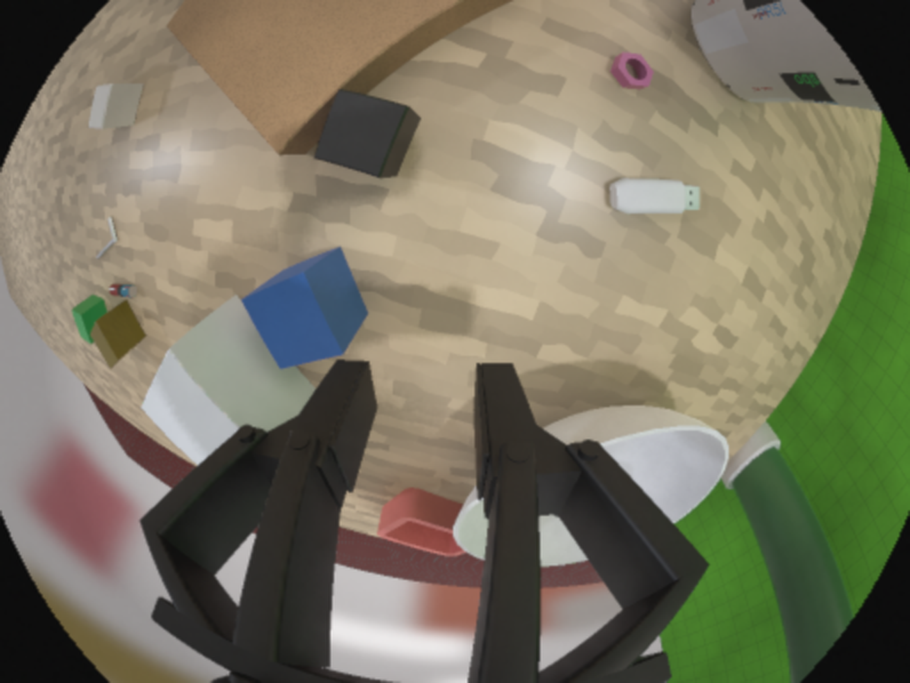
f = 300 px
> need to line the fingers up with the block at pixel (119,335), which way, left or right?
left
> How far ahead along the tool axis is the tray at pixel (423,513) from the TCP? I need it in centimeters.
about 4.9 cm
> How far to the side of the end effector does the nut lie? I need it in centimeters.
8.8 cm to the right
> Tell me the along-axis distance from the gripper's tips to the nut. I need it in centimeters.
about 5.4 cm
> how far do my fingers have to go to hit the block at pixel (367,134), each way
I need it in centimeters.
2.1 cm to the left, 7.7 cm up, 3.4 cm forward
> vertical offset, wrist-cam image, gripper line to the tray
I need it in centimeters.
17.5 cm down
